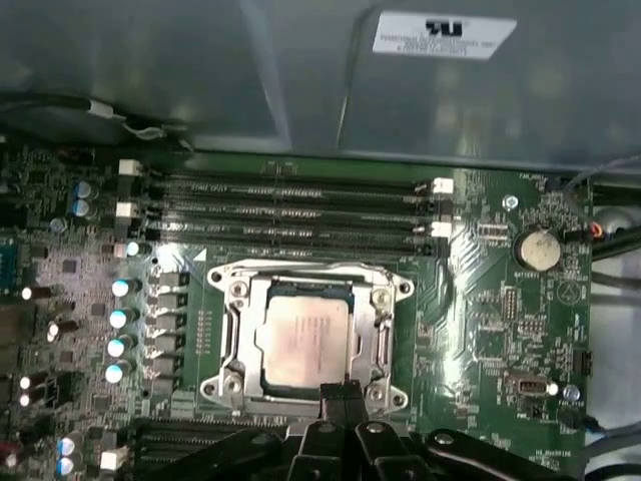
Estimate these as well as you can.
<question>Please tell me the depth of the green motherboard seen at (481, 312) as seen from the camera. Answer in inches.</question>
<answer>7.9 inches</answer>
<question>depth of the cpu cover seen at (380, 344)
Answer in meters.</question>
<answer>0.193 meters</answer>
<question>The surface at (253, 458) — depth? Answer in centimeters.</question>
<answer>9.9 centimeters</answer>
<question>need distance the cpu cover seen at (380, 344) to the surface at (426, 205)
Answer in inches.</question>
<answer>2.8 inches</answer>
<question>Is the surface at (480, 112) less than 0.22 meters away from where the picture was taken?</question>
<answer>Yes</answer>
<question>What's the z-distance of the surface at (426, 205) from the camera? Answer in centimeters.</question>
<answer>19.2 centimeters</answer>
